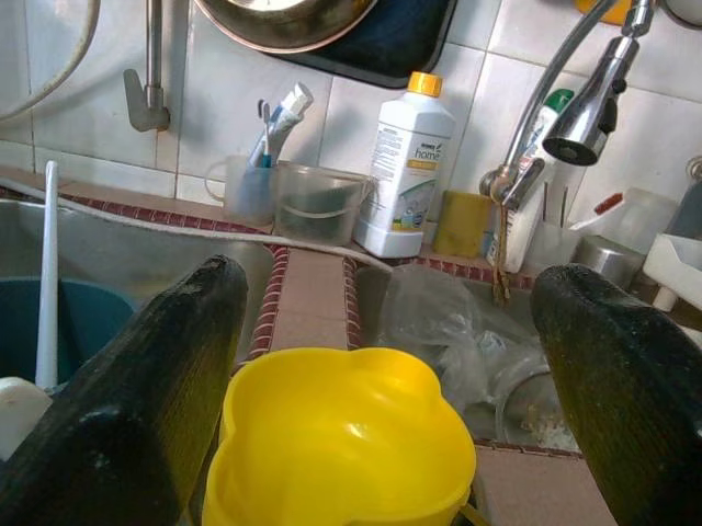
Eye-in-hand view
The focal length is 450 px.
Q: How far does the surface at x=489, y=335 sit from the bowl at x=346, y=439?
A: 269 mm B: 413 mm
A: B
Q: By how much does the camera's distance to the bowl at x=346, y=439 exceed its distance to the surface at x=630, y=467?
A: 164 mm B: 1411 mm C: 336 mm D: 689 mm
A: A
Q: Which one is closer to the lens, the surface at x=635, y=424 or the surface at x=167, y=56, in this image?
A: the surface at x=635, y=424 B: the surface at x=167, y=56
A: A
